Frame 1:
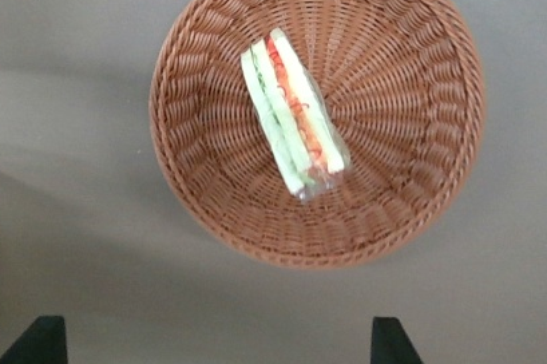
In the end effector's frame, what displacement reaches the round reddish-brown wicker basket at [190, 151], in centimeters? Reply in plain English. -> Estimate: 5.5 cm to the left, 0.1 cm up and 34.7 cm forward.
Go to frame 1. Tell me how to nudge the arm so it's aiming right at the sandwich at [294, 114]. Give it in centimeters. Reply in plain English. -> 4.0 cm to the right and 4.4 cm up should do it.
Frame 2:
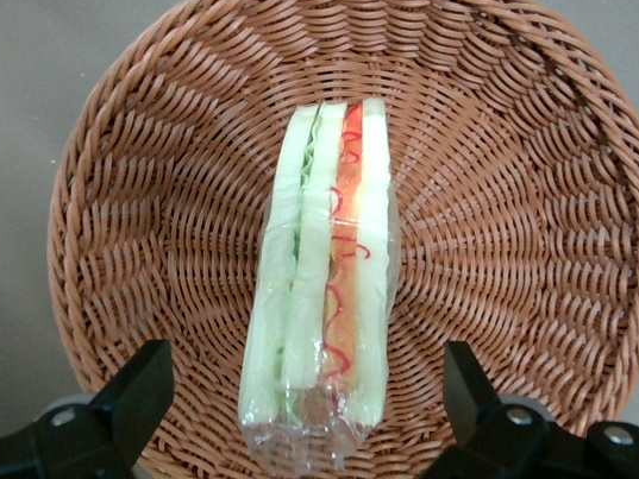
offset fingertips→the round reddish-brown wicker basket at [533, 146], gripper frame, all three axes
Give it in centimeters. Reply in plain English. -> The move is 11.4 cm to the right, 6.6 cm up and 9.6 cm forward.
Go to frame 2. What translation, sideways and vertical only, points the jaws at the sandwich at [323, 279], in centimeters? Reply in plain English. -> Move 0.4 cm to the right and 2.3 cm up.
